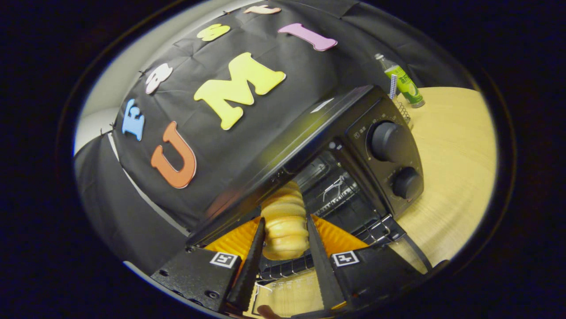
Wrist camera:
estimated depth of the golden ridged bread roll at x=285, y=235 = 115 mm
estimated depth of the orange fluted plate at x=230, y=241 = 91 mm
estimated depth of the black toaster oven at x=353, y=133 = 94 mm
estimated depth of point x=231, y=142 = 536 mm
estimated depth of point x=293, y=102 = 491 mm
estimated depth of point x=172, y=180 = 575 mm
